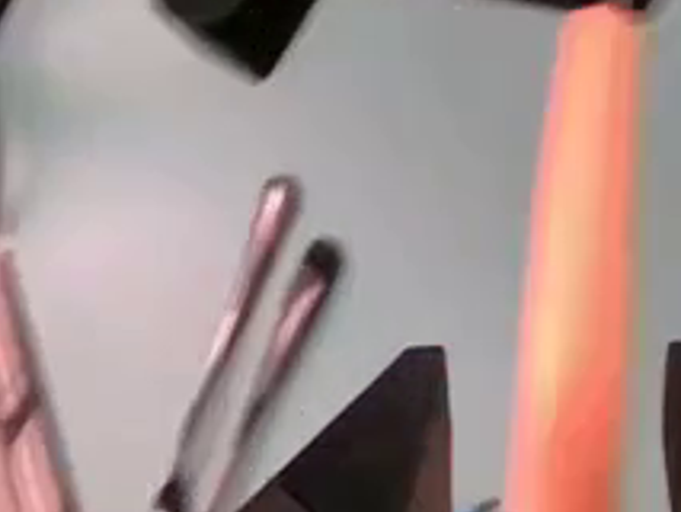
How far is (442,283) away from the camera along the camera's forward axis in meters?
0.334

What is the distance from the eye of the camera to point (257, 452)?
0.404 metres

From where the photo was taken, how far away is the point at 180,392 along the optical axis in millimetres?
450

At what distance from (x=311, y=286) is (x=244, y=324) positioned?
0.152 feet

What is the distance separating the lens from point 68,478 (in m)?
0.518

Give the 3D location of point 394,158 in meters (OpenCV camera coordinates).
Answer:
(0.020, -0.034, 0.357)

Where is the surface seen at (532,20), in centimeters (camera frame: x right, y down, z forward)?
(5.9, -7.2, 31.2)

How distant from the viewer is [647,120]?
0.908 ft

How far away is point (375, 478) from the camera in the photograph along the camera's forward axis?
73 millimetres

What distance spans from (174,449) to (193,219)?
0.320 feet

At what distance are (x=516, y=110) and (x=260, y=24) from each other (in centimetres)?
12.9

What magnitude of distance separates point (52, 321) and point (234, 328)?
6.51 inches

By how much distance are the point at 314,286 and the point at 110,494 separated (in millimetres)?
172

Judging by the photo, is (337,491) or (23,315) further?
(23,315)

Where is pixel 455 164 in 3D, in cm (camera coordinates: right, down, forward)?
(3.8, -3.0, 33.3)

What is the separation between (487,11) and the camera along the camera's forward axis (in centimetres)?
32.8

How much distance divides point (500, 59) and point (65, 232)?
0.298 meters

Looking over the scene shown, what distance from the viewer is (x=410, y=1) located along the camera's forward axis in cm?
35.5

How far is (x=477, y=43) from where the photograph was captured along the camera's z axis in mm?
329
